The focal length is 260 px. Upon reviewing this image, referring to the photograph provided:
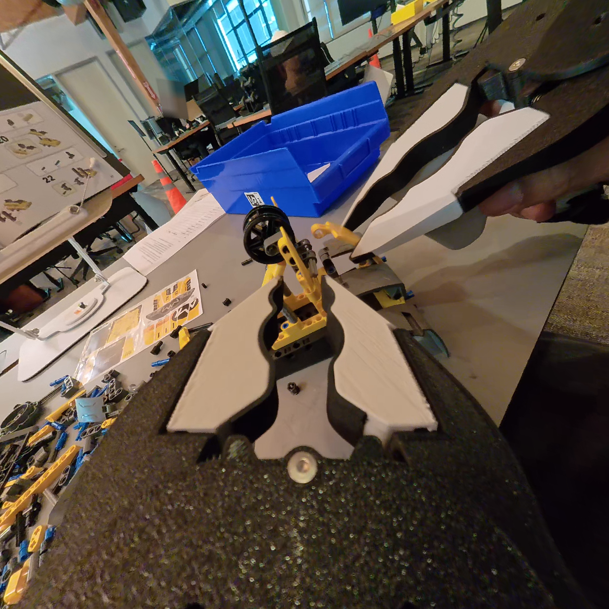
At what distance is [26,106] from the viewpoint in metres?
0.348

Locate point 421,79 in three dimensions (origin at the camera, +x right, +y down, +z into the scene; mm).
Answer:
(1592, -3070, 3490)

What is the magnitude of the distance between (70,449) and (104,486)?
26.9 centimetres

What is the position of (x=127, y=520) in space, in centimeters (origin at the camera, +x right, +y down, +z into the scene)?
(-3.1, 3.8, 4.5)

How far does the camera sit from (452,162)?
0.126 meters

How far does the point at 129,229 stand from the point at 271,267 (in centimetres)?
429.6

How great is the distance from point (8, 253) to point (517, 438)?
55.2 cm

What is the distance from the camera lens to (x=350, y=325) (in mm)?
97

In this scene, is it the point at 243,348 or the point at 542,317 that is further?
the point at 542,317

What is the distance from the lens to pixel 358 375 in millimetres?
77

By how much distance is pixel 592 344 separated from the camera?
0.256 m

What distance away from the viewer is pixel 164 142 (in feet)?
12.929

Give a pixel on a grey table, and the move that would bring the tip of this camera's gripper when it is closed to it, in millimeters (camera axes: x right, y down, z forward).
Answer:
(445,296), offset (113, 8, 53)

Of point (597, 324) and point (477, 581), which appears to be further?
point (597, 324)

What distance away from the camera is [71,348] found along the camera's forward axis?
39.0 cm

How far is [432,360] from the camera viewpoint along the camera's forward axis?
83 millimetres

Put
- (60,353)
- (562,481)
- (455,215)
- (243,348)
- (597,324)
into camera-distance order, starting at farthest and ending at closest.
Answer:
1. (597,324)
2. (60,353)
3. (562,481)
4. (455,215)
5. (243,348)

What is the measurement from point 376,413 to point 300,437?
125 mm

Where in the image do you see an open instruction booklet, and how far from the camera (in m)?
(39, 158), 0.345 m
